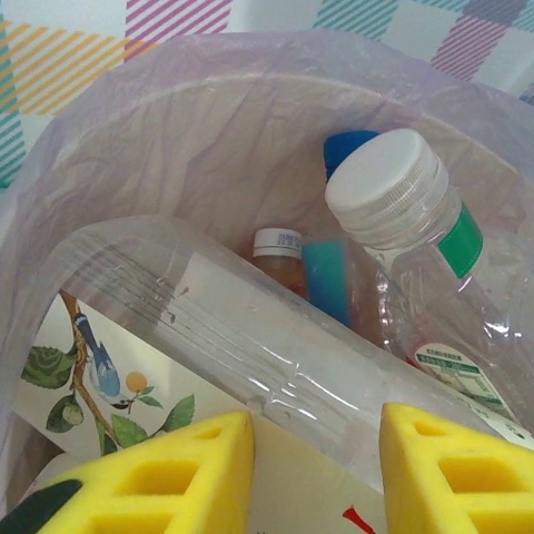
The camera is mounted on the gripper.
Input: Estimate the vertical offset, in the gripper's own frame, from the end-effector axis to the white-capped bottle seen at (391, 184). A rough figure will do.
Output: Up 36 millimeters
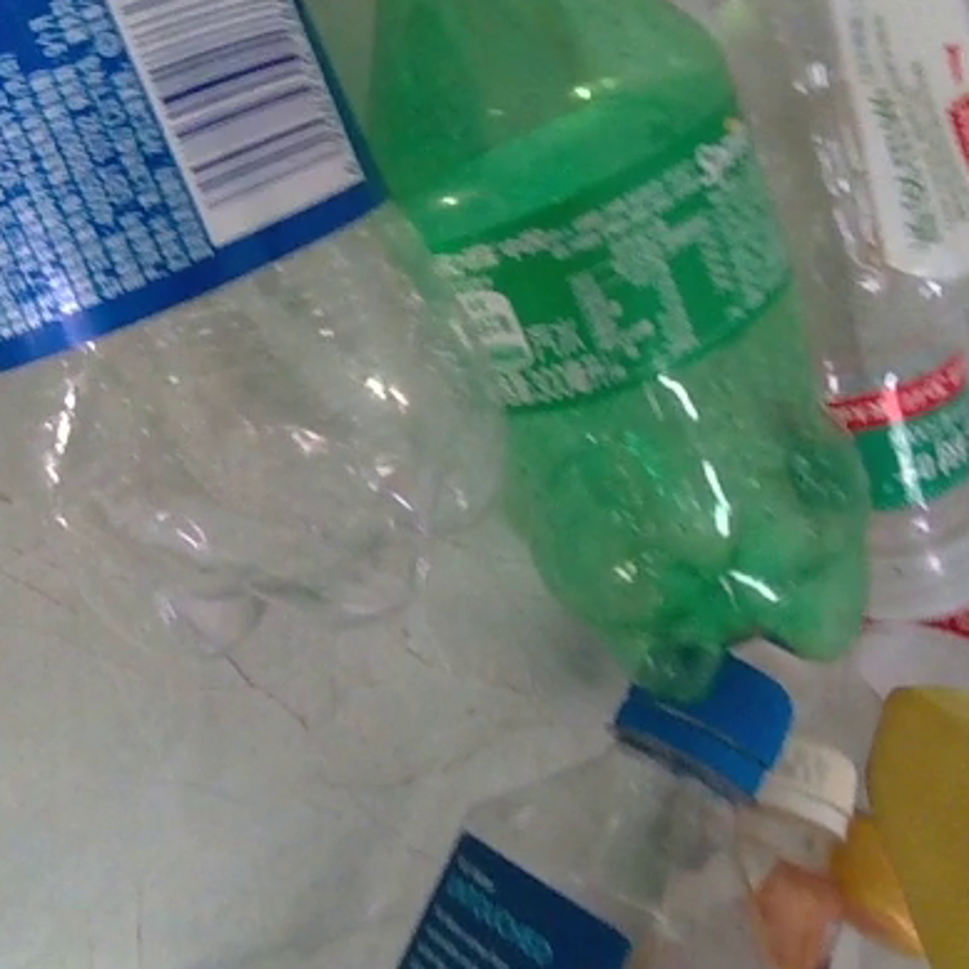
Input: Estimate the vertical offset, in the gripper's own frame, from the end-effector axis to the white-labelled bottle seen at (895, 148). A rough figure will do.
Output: Up 35 millimeters
